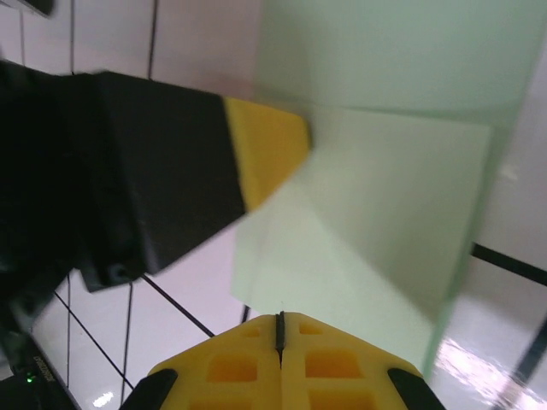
Prompt: How far is the surface at (28, 317) to the surface at (50, 160)? Roughly is fine.
Response: ~0.04 m

Prompt: What distance separates the surface at (50, 160) from the camera? Roughly is fine.
Response: Roughly 0.09 m from the viewpoint.

Prompt: Estimate the real-world distance between the surface at (256, 231) and the surface at (344, 25). Roughly is fine.
Response: roughly 0.09 m

Prompt: Judge whether the surface at (495, 120) lies more than 0.06 m away from the camera. Return a boolean.
Response: True

Prompt: What's the range from the camera to the surface at (61, 95)? Roughly is fine.
Response: Maybe 0.09 m.

